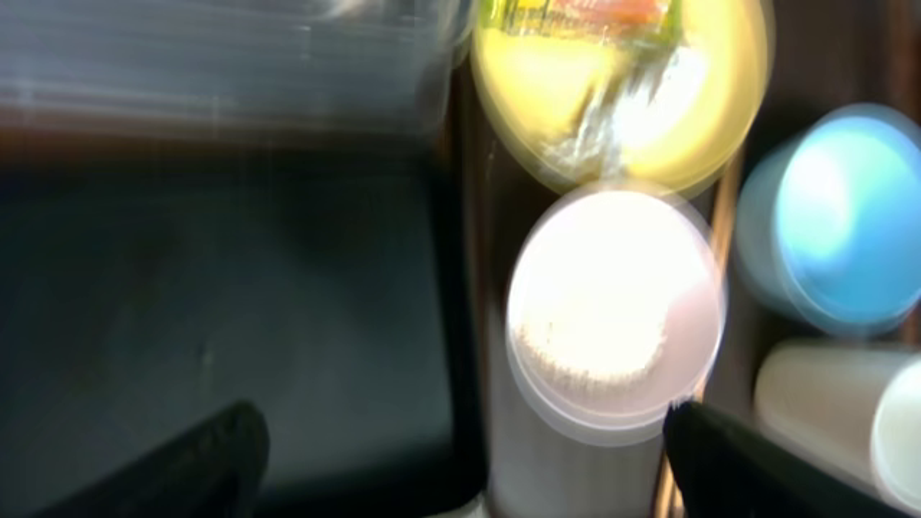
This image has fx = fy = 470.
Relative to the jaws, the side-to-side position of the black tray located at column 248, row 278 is 11.2 centimeters left.
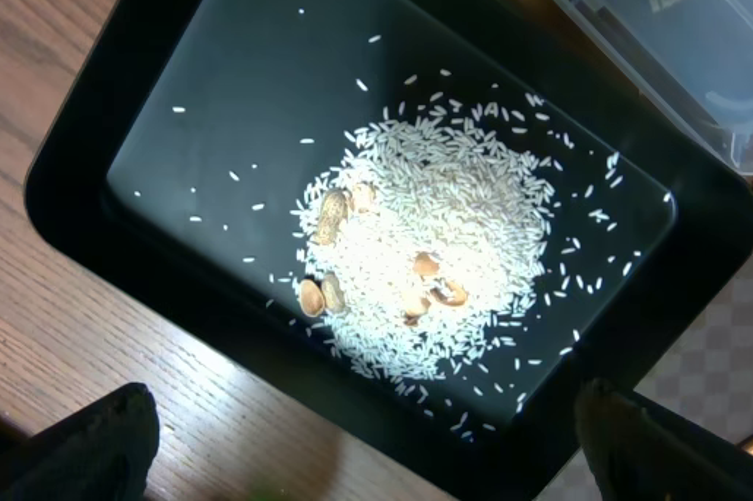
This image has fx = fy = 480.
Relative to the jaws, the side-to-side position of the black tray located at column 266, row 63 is 4.5 centimeters left.
